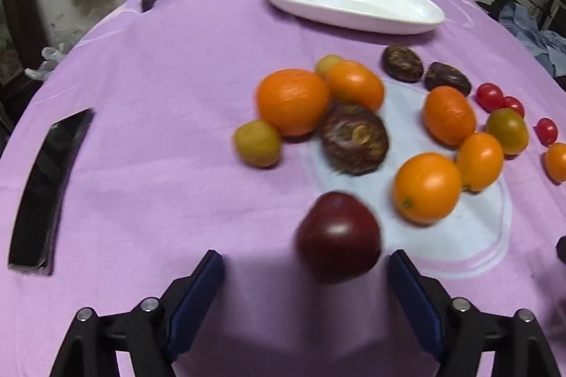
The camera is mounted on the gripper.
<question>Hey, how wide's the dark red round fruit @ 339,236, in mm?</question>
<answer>34 mm</answer>
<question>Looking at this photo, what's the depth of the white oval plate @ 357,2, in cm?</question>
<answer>30 cm</answer>
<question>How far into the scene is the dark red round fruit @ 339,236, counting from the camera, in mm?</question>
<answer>94 mm</answer>
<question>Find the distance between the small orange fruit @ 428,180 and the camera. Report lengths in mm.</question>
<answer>111 mm</answer>
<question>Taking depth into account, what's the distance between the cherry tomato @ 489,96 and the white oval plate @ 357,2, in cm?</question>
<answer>25 cm</answer>
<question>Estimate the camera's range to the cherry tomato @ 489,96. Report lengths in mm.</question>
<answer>178 mm</answer>
